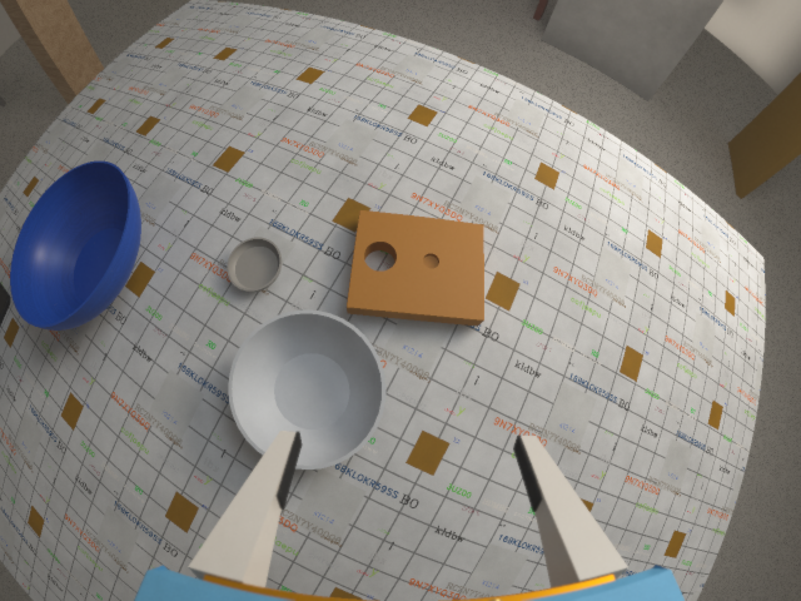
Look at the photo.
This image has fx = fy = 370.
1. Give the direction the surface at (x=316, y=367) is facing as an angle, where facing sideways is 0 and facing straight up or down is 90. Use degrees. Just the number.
90
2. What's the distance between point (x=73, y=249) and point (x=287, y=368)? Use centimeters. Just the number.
30.1
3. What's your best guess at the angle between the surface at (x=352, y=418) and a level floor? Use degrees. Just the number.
44
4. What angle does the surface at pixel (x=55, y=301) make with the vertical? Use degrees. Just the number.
44
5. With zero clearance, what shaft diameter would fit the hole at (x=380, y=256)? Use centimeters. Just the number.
2.8
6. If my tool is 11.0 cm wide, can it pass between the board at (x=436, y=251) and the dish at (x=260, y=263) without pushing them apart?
no
